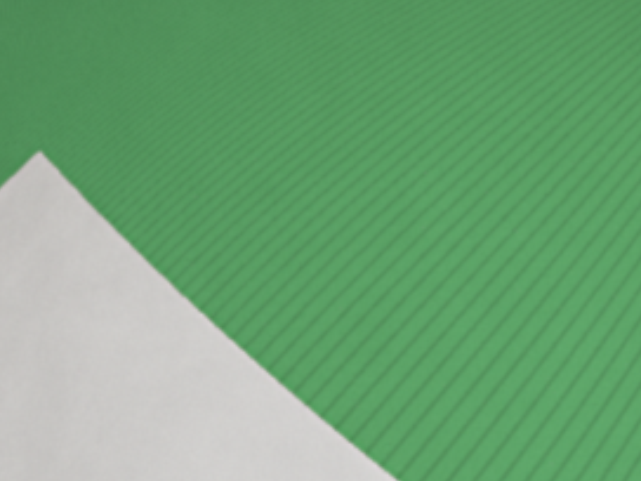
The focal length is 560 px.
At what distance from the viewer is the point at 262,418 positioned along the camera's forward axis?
0.395 meters

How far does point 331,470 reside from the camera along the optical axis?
14.29 inches

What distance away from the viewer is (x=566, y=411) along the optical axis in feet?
3.212

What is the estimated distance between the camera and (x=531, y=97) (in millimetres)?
1513

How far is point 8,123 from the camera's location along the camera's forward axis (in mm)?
1983

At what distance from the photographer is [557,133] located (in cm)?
141.6

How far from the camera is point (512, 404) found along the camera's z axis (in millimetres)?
1012

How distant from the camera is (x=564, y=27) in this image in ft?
5.631
